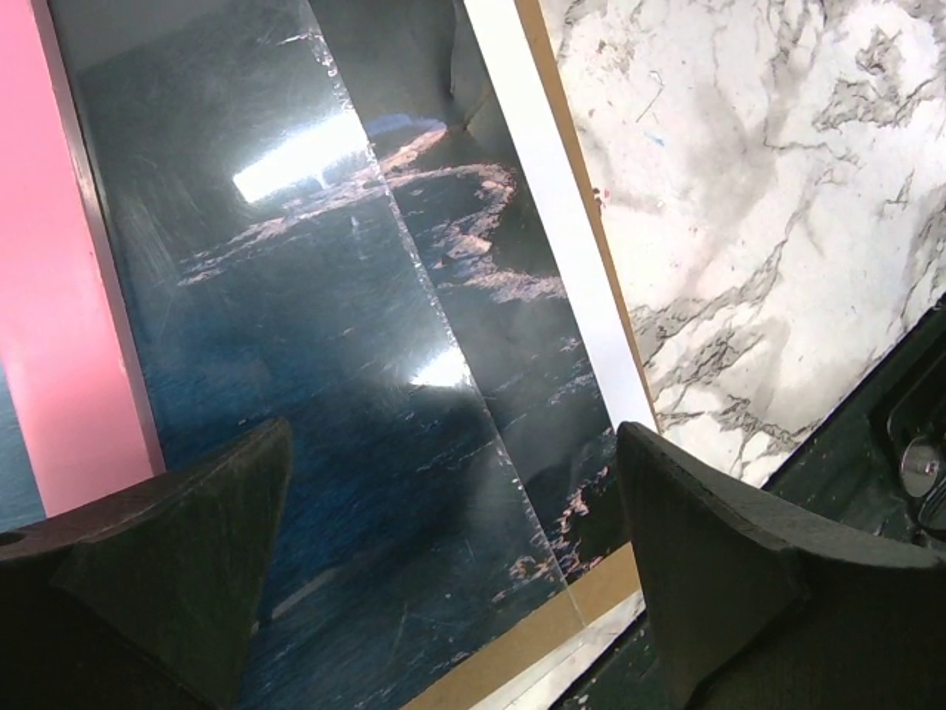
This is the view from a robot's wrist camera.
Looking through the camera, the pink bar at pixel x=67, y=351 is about 130 mm away.
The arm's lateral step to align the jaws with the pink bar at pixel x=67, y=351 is 86 mm to the left.
